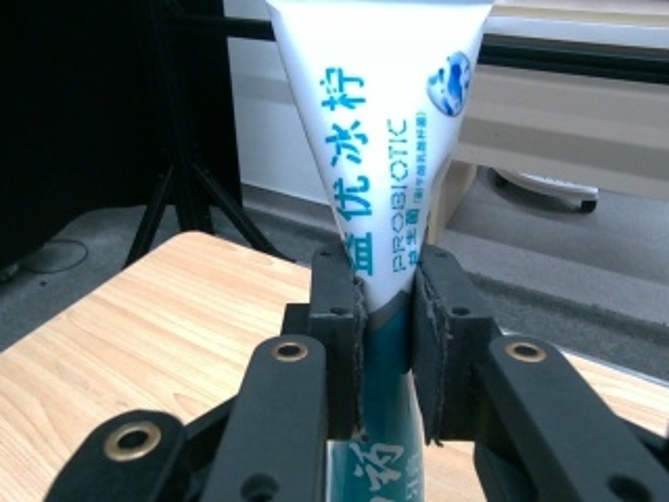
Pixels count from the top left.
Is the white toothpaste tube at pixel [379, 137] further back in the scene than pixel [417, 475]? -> no
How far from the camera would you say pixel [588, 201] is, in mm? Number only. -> 1695
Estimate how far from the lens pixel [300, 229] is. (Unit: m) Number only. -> 1.694
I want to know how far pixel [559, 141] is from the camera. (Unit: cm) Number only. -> 117.6
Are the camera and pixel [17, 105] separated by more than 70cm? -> yes
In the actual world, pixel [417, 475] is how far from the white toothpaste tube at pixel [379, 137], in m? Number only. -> 0.081
